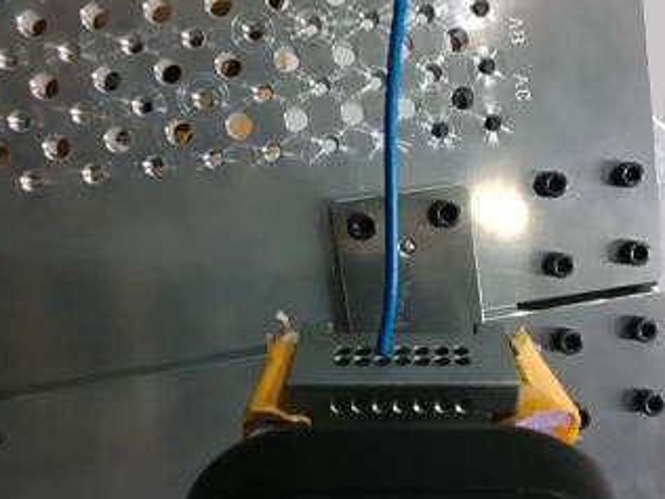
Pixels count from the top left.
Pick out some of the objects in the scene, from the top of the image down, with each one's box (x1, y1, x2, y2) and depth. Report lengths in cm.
1. black bolt: [450, 86, 476, 109]; 23.0 cm
2. black bolt: [610, 162, 644, 187]; 24.0 cm
3. black bolt: [535, 171, 568, 198]; 23.6 cm
4. black bolt: [427, 200, 461, 229]; 22.6 cm
5. black bolt: [347, 213, 377, 242]; 22.4 cm
6. black bolt: [617, 240, 652, 267]; 24.3 cm
7. black bolt: [541, 253, 577, 278]; 24.0 cm
8. black bolt: [627, 318, 659, 343]; 24.5 cm
9. black bolt: [551, 328, 583, 356]; 24.3 cm

